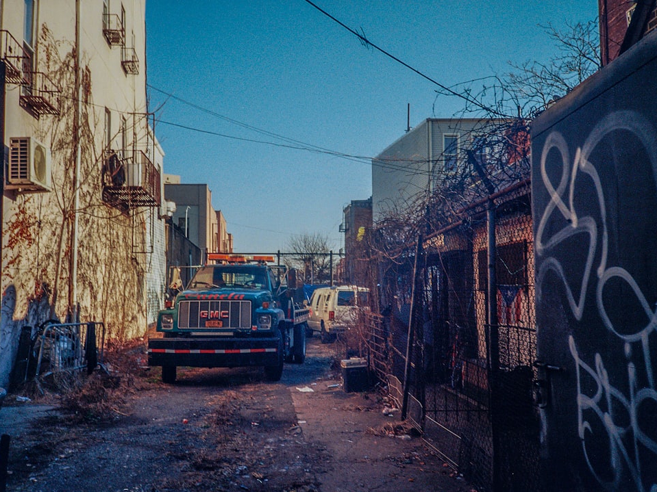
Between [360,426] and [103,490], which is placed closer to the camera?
[103,490]

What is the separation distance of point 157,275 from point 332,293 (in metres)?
7.02

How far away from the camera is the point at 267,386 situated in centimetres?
1061

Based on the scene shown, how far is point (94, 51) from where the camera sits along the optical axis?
14.0m

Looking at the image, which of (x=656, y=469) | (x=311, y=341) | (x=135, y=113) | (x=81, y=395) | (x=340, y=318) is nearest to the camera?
(x=656, y=469)

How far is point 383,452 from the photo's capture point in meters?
6.03

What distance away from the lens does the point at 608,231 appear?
2538 mm

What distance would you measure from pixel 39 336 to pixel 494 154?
8.16m

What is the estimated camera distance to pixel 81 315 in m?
12.6

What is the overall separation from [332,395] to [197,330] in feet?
10.1

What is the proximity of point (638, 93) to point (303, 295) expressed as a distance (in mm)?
12031

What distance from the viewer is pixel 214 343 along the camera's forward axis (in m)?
10.6

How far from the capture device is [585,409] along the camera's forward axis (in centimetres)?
277

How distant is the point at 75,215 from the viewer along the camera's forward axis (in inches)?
472

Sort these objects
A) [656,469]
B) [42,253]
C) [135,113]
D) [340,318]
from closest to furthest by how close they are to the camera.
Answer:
1. [656,469]
2. [42,253]
3. [340,318]
4. [135,113]

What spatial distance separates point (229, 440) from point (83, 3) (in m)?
10.9

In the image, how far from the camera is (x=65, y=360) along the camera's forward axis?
995 cm

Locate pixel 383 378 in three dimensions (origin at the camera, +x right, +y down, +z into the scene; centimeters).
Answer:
(82, 198, 881)

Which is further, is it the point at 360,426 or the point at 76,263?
the point at 76,263

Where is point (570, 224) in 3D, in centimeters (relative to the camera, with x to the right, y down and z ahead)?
(117, -10, 289)

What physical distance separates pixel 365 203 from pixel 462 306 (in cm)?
4602

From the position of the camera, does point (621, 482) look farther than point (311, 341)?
No

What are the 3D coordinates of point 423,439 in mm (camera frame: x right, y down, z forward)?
(1009, 2072, 6336)
